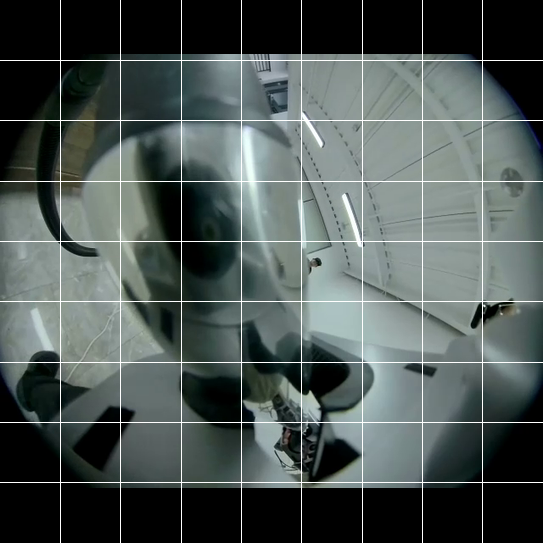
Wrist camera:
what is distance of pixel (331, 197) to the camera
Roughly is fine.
3.5 metres
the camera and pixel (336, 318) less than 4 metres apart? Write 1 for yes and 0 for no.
1
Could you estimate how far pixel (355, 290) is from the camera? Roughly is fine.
2.8 metres
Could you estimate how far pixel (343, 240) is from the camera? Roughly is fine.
3.8 metres
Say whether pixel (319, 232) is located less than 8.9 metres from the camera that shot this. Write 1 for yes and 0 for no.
1
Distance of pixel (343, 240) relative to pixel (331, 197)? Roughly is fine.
1.4 metres
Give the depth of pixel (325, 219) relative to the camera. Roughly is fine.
3.9 metres
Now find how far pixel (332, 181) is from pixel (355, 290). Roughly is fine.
3.0 metres
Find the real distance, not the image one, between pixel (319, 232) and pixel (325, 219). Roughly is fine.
0.5 metres
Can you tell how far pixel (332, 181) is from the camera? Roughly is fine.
3.0 metres
